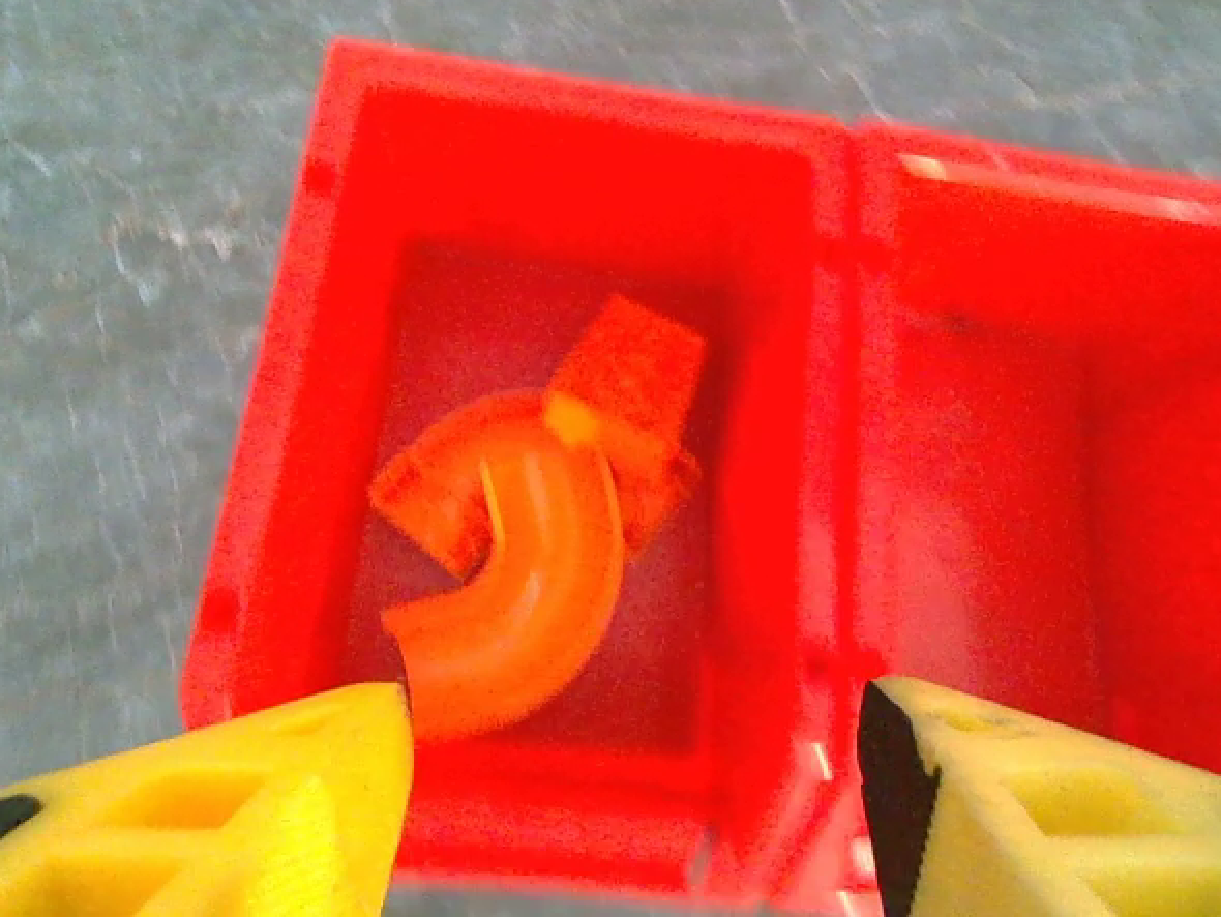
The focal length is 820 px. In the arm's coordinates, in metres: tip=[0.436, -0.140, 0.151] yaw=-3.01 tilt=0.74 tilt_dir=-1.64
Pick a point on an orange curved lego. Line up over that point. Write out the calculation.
Orange curved lego: at (493, 646)
Where the gripper would land: (558, 686)
Offset right in the picture ≈ -0.015 m
Offset up in the picture ≈ 0.009 m
Picture right, in the arm's axes = (cos(yaw), sin(yaw)) = (cos(-3.01), sin(-3.01)) = (-0.991, -0.131)
Picture up, in the arm's axes = (-sin(yaw), cos(yaw)) = (0.131, -0.991)
Move = offset right × picture right + offset up × picture up = -0.015 × (-0.991, -0.131) + 0.009 × (0.131, -0.991) = (0.016, -0.007) m
Goal = tip + move = (0.436, -0.140) + (0.016, -0.007) = (0.452, -0.147) m
Distance to move = √(0.016² + (-0.007)²) = 0.017 m
Lined up to begin with (within 0.02 m)? 0.017 < 0.02, so yes
